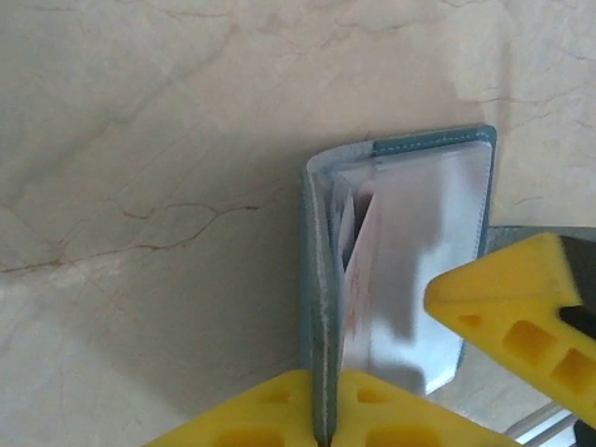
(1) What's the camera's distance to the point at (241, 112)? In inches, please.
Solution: 5.0 inches
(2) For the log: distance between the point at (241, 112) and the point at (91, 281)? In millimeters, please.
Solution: 56 millimeters
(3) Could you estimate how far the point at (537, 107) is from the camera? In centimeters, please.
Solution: 18.5 centimeters
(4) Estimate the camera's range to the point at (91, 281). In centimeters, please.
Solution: 12.4 centimeters
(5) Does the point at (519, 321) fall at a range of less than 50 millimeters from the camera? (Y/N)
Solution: N
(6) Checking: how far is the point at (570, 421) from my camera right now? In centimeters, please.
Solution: 29.4 centimeters
